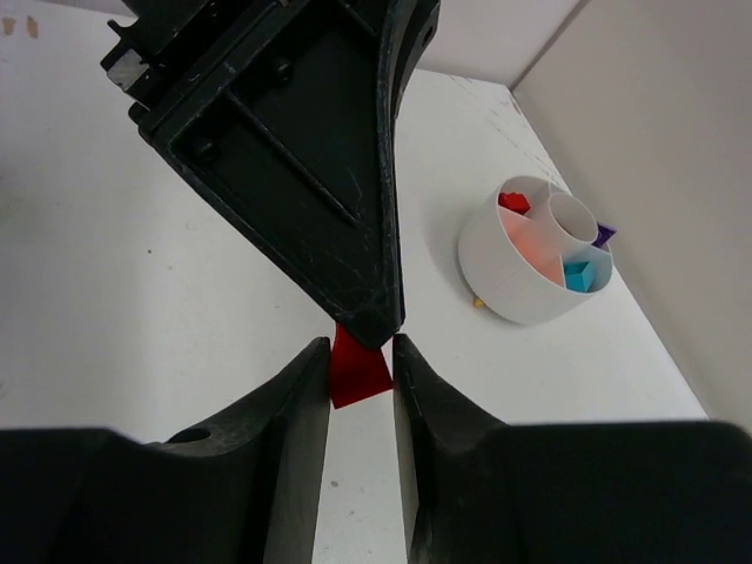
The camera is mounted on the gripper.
Does moving the white divided dish @ (512, 253) to the image centre require increasing its x-coordinate?
Answer:
no
To centre the red lego brick @ (512, 200) in the next shot, should the wrist yaw left or right?
Answer:
right
To slide the white divided dish @ (512, 253) away from the centre of the photo, which side of it should you push on, left or right?
Answer:
left
